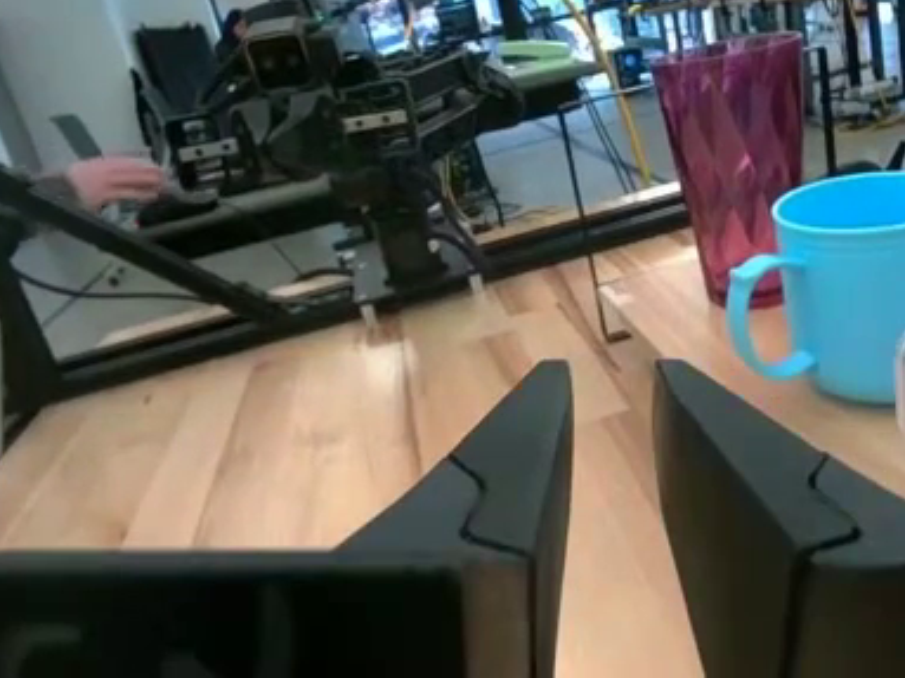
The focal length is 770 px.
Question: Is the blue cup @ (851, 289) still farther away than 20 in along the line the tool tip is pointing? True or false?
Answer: False.

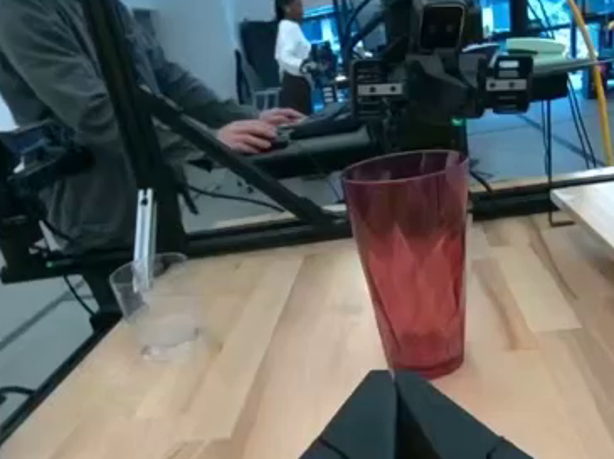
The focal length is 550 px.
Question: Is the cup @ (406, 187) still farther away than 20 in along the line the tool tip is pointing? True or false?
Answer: False.

